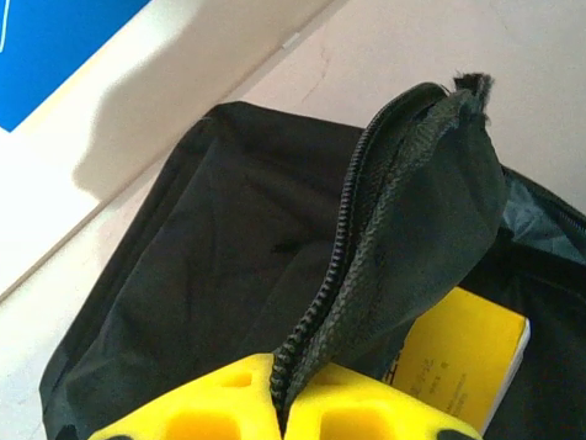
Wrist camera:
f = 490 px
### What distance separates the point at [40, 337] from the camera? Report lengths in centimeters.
approx. 52.5 centimeters

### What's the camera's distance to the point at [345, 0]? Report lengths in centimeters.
approx. 52.9 centimeters

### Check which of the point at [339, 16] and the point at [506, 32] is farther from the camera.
the point at [339, 16]

